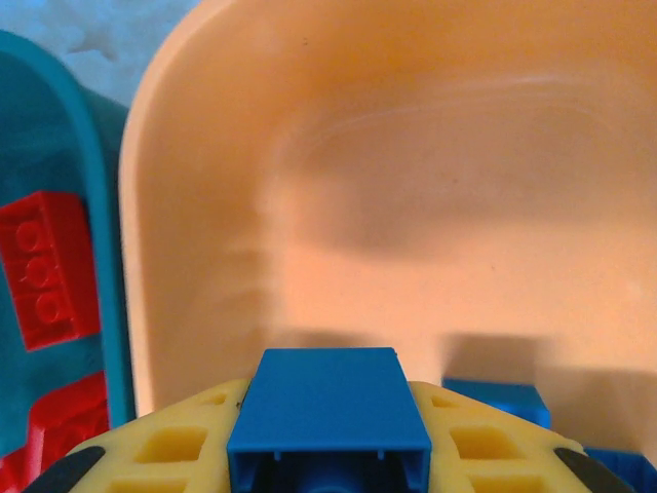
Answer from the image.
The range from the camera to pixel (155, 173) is 4.3 inches.
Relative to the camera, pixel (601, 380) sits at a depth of 5.2 inches.
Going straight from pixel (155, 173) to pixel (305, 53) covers 2.2 inches.
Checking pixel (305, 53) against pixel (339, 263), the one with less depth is pixel (305, 53).
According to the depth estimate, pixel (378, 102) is 5.7 inches from the camera.
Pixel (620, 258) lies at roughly 5.1 inches from the camera.
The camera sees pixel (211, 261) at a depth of 5.2 inches.
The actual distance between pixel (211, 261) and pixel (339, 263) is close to 1.9 inches.
